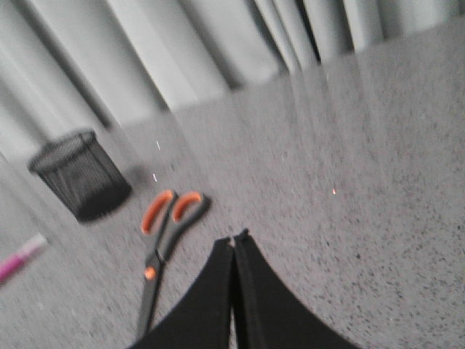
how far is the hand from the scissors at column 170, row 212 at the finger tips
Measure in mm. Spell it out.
two hundred ninety-three millimetres
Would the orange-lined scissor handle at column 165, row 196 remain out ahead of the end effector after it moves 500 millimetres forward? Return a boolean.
false
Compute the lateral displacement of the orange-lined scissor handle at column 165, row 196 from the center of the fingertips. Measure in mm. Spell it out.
left eighty-one millimetres
